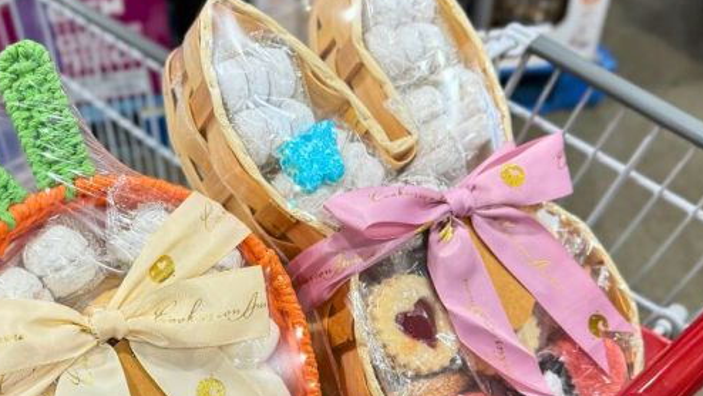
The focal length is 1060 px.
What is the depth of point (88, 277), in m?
0.578
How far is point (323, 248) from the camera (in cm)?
60.1
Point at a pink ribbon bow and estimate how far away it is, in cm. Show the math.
Location: (463, 259)
Edges: (326, 208), (631, 328)
Apparent size = √((631 − 326)² + (328 − 208)²) = 328 px
Physical size ≈ 19.0 cm
Depth = focal length × physical size / apparent size = 1060 × 19.0 / 328 = 61.4 cm
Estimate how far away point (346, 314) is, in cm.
60.7
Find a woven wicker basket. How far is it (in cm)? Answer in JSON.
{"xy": [300, 230], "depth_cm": 61.1}
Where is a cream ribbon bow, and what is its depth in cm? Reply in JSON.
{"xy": [97, 388], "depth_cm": 53.3}
